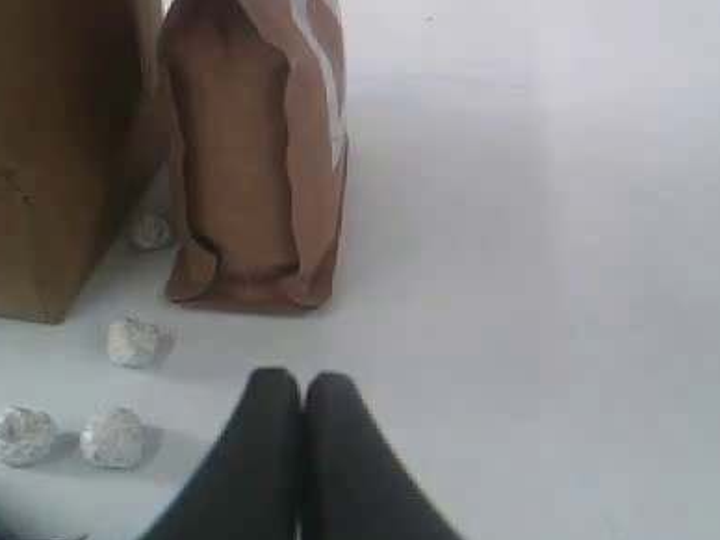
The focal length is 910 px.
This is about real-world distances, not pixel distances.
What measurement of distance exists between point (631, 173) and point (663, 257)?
6.2 centimetres

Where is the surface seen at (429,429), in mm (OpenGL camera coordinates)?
(24, -56, -331)

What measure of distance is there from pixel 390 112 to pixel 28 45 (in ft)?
0.76

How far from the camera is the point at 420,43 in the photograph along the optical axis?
552 millimetres

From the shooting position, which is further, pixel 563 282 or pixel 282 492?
pixel 563 282

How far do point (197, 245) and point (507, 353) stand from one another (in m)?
0.12

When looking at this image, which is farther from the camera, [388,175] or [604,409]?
[388,175]

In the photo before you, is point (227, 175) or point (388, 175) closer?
point (227, 175)

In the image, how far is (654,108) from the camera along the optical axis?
0.49m

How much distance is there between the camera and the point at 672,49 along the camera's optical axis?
537 millimetres

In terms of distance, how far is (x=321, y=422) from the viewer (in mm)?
102

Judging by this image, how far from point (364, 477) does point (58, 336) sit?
11.87 inches

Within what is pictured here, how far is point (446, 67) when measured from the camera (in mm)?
527

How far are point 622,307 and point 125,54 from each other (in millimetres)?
228

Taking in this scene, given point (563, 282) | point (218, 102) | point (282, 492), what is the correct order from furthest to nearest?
point (563, 282)
point (218, 102)
point (282, 492)

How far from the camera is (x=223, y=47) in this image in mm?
284

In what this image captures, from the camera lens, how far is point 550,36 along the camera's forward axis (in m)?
0.55

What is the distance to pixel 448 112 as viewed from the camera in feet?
1.61

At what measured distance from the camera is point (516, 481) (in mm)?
315

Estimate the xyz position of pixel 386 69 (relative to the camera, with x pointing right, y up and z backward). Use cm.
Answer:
(1.6, 11.7, -52.7)

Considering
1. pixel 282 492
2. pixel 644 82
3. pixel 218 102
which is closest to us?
pixel 282 492

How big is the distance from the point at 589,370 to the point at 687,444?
0.04m

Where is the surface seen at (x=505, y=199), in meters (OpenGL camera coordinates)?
(0.068, 0.033, -0.432)
